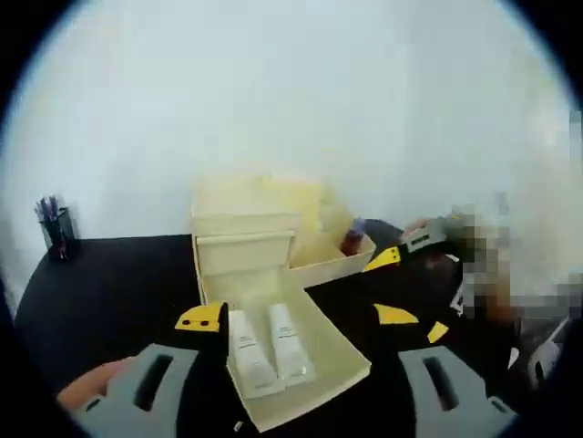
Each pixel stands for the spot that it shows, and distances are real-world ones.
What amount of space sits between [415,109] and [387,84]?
0.563 feet

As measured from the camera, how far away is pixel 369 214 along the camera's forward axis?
746 millimetres

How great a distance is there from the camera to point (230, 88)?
0.32 meters

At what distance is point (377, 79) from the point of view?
48.5cm

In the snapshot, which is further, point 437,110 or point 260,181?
point 437,110

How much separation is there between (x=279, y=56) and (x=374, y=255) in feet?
1.85

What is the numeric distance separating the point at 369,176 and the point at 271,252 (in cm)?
53.6

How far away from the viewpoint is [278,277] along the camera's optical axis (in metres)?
0.28

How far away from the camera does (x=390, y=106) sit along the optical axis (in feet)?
1.84

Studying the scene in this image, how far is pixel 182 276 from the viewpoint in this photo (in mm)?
284

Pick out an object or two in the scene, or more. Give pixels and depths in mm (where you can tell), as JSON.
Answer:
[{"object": "open drawer", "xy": [342, 351], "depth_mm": 174}, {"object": "cream cabinet", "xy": [246, 228], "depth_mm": 221}, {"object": "black worktop", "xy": [100, 283]}]

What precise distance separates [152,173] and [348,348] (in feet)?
1.49

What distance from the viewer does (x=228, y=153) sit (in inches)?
15.33

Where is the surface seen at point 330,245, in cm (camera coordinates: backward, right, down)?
(-40.7, 7.4, 5.5)

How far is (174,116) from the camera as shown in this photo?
0.29 m

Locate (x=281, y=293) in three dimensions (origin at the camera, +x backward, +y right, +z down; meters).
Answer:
(-0.288, -0.021, 0.116)

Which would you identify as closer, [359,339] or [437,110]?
[359,339]

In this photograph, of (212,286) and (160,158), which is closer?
(212,286)
